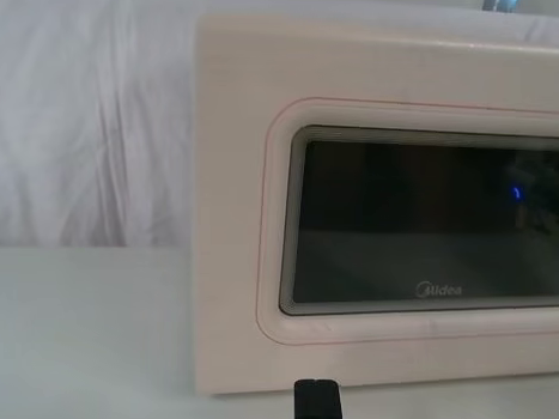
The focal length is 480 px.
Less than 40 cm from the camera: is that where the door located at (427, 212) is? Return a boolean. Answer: True
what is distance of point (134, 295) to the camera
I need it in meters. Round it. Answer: Approximately 0.47 m.
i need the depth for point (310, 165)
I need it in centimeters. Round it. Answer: Its depth is about 27 cm.
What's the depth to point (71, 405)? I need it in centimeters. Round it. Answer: Looks like 33 cm.
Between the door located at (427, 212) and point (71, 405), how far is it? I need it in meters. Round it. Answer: About 0.28 m, straight-line.
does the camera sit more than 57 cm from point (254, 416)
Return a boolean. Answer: False
